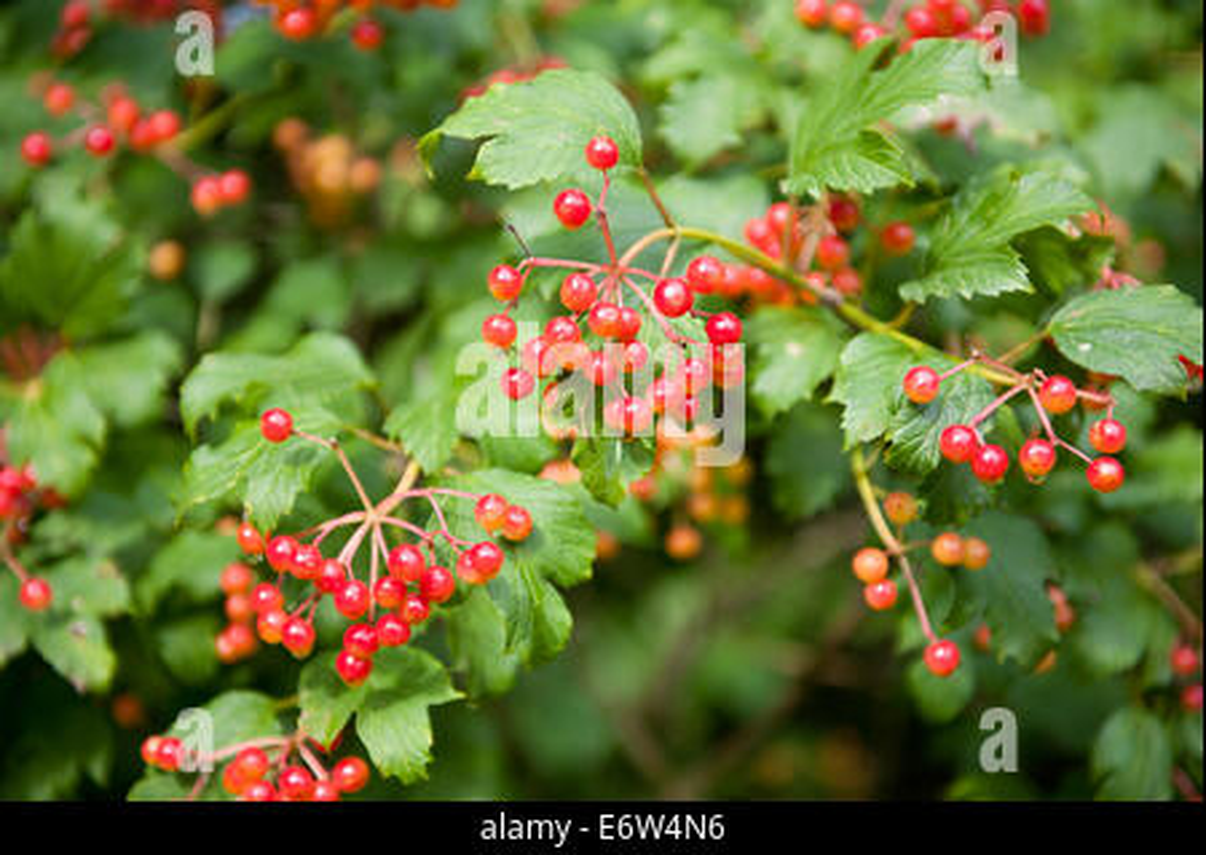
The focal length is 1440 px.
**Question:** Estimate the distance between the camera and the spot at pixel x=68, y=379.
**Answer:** 49.3 cm.

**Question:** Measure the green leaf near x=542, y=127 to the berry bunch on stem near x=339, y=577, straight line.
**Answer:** 13.5 cm.

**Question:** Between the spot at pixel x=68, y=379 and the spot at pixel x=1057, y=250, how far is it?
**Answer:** 32.6 cm.

